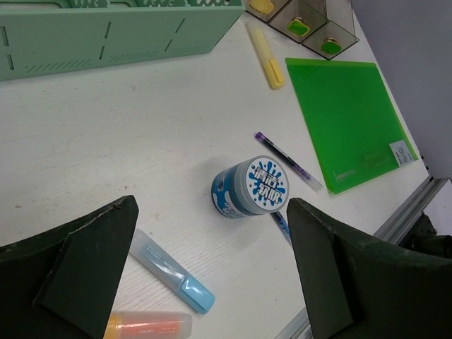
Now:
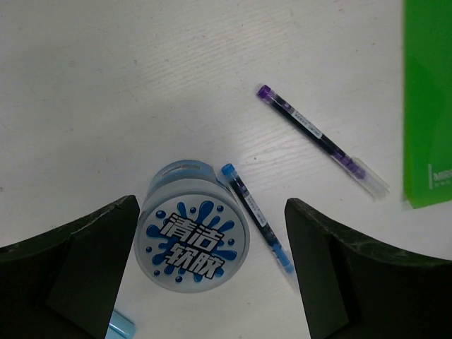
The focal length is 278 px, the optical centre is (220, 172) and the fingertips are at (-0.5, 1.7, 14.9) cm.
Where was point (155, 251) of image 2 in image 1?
[253, 186]
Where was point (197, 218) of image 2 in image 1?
[267, 170]
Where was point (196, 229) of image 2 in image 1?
[267, 175]
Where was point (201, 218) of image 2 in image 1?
[268, 170]
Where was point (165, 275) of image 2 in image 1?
[259, 200]
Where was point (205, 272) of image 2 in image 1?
[275, 200]
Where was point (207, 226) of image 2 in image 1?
[271, 174]
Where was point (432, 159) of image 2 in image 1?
[333, 169]
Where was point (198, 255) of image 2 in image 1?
[270, 190]
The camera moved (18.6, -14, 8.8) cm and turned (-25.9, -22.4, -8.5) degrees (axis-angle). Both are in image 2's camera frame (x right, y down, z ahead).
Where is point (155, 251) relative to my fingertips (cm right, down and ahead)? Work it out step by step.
Match in image 1: (253, 186)
Lens distortion: small
Without the rotation = (253, 186) rotated by (25.9, 22.4, 8.5) degrees = (393, 61)
Disparity in x = 393 - 155 = 238 px
Pixels from centre = 393 - 220 = 173 px
Depth = (focal length × move right - pixels from centre × move ahead) / disparity = (278 × 18.6 - 173 × 8.8) / 238 = (5170.8 - 1522.4) / 238 = 3648.4 / 238 = 15.3 cm
Right of the camera = (x - centre x) × depth / focal length = (155 - 220) × 15.3 / 278 = -3.6 cm
Down from the camera = (y - centre y) × depth / focal length = (251 - 172) × 15.3 / 278 = 4.3 cm
From the fingertips = (right, down, depth) - fingertips = (-3.6, 4.3, 15.3) - (-0.5, 1.7, 14.9) = (-3.1, 2.6, 0.4) cm
Would the fingertips close on that exact spot? no
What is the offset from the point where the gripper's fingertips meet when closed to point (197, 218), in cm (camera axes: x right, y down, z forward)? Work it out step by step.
Match in image 1: (267, 170)
Lens distortion: small
Without the rotation = (267, 170) rotated by (25.9, 22.4, 8.5) degrees = (421, 40)
Disparity in x = 421 - 197 = 224 px
Pixels from centre = 421 - 220 = 201 px
Depth = (focal length × move right - pixels from centre × move ahead) / disparity = (278 × 18.6 - 201 × 8.8) / 224 = (5170.8 - 1768.8) / 224 = 3402 / 224 = 15.2 cm
Right of the camera = (x - centre x) × depth / focal length = (197 - 220) × 15.2 / 278 = -1.3 cm
Down from the camera = (y - centre y) × depth / focal length = (218 - 172) × 15.2 / 278 = 2.5 cm
From the fingertips = (right, down, depth) - fingertips = (-1.3, 2.5, 15.2) - (-0.5, 1.7, 14.9) = (-0.8, 0.8, 0.3) cm
Would the fingertips close on that exact spot? yes
